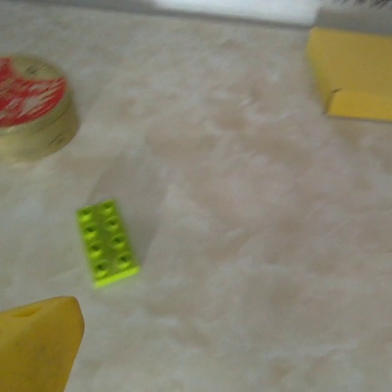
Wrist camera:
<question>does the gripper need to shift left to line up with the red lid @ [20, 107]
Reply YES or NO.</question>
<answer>YES</answer>
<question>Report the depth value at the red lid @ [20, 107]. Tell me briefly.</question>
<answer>25.9 cm, roughly.</answer>
